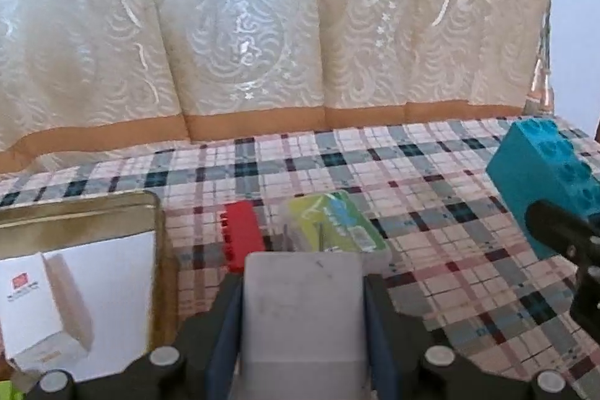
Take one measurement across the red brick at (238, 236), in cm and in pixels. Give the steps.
Real size ≈ 2.5 cm
Endpoints: (223, 241), (261, 231)
Size in pixels = √((261 − 223)² + (241 − 231)²) = 39 px
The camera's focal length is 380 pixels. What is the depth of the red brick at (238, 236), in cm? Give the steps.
Distance from the camera = focal length × real size ÷ size in pixels = 380 × 2.5 ÷ 39 = 24.4 cm
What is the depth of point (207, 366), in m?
0.07
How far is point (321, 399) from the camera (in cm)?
9.4
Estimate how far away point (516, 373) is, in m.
0.17
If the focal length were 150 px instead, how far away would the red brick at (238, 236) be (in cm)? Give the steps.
Distance from the camera = focal length × real size ÷ size in pixels = 150 × 2.5 ÷ 39 = 9.6 cm
